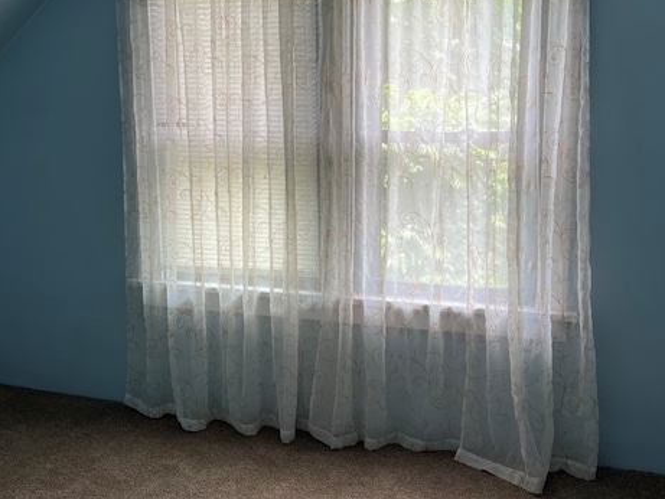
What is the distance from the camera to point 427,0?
264 cm

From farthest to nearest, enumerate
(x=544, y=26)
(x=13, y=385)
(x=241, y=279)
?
1. (x=13, y=385)
2. (x=241, y=279)
3. (x=544, y=26)

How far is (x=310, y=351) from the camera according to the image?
10.1ft

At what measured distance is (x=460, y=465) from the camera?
9.42 feet

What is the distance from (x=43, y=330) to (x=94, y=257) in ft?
1.66

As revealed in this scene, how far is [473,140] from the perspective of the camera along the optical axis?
105 inches

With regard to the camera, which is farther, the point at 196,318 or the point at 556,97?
the point at 196,318

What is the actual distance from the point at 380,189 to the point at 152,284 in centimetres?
113

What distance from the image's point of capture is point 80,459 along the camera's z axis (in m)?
2.99

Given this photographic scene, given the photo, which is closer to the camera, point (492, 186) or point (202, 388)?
point (492, 186)

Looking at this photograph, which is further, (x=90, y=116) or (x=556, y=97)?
(x=90, y=116)

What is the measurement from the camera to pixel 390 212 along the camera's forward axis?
283cm

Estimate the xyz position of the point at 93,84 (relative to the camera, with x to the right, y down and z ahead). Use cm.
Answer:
(-108, -75, 325)

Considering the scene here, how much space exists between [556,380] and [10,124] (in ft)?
8.93

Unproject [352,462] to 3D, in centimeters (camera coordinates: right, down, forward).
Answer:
(8, 85, 292)

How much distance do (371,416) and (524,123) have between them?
51.7 inches

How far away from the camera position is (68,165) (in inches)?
133

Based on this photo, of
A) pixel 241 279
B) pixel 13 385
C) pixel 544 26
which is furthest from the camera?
pixel 13 385

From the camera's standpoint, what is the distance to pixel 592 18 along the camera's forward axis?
100 inches

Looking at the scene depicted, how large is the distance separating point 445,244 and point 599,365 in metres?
0.75

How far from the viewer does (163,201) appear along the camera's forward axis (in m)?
3.12

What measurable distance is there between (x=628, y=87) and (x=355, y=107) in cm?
100

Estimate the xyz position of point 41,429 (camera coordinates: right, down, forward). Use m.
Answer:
(-1.29, 0.80, 3.25)
